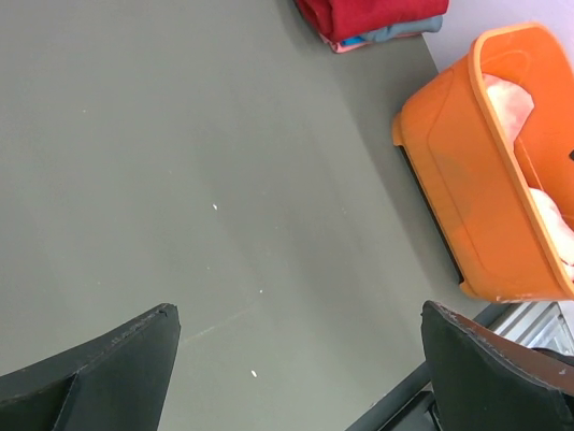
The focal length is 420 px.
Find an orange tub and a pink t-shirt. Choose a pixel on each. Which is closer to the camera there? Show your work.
Orange tub: at (462, 161), depth ≈ 55.3 cm
Pink t-shirt: at (511, 102), depth ≈ 66.8 cm
Comparison: 55.3 < 66.8
Closer: orange tub
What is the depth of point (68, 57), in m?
0.42
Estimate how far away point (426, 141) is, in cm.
58.9
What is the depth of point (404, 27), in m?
0.64
